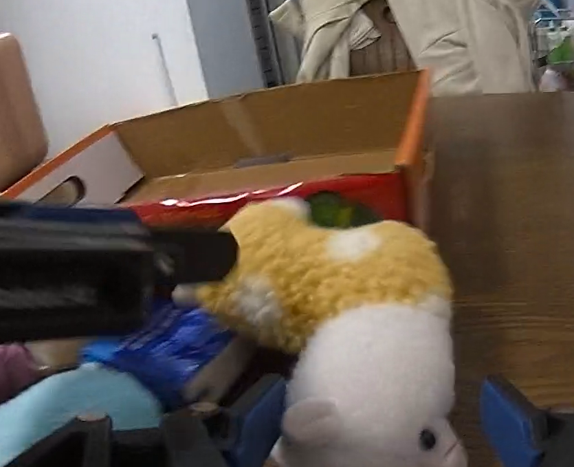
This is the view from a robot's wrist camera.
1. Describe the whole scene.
A soft toy with a white head and yellow and white fuzzy body is upside down in the foreground, with dark gripper parts around it. Behind it is an open cardboard box with red and orange on its outside, and a blue packet and a light blue object are on the left. The box is on a dark wooden surface, and pale cloth or clothing is visible in the background.
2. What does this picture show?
A yellow and white plush toy hangs upside down near a robot gripper, in front of an open cardboard box on a dark wooden table.
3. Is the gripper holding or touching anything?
It appears to be touching a yellow and white stuffed toy.
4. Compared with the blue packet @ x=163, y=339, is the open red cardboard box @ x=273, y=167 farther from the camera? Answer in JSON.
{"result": true}
